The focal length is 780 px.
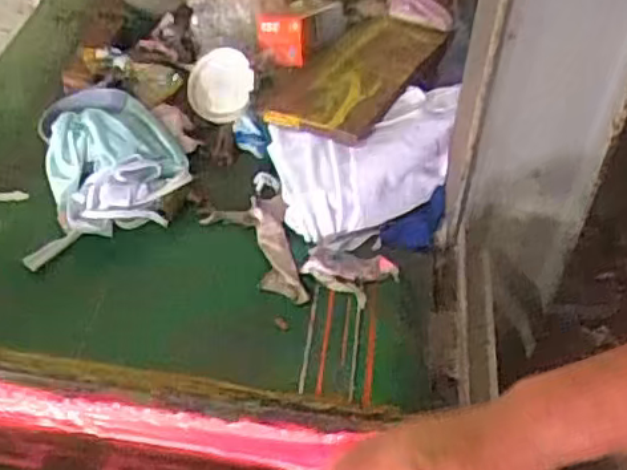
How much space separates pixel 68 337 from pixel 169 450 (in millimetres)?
219

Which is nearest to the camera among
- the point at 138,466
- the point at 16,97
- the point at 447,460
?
the point at 447,460

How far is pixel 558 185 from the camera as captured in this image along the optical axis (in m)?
0.891

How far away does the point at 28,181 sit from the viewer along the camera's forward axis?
1055 millimetres

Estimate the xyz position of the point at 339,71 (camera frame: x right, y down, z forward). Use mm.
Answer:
(34, -210, 1012)

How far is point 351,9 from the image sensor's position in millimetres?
1222

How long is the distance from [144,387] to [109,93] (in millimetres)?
451

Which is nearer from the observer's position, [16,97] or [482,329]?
[482,329]

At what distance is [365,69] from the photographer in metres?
1.018

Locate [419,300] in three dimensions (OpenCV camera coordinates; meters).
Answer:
(0.113, 0.070, 0.828)

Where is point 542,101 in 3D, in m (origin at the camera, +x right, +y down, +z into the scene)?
(0.239, -0.139, 0.814)

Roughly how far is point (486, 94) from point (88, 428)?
0.488 metres

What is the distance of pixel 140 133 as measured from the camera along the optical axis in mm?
922

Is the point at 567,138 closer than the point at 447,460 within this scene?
No

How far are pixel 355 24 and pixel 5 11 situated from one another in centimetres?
54.1

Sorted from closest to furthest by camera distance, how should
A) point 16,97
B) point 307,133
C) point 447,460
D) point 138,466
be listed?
1. point 447,460
2. point 138,466
3. point 307,133
4. point 16,97

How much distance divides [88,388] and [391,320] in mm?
308

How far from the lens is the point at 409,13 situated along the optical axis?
4.111 feet

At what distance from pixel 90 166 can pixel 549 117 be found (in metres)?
0.507

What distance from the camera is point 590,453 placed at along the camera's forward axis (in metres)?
0.490

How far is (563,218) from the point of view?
91.8cm

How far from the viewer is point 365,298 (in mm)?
808
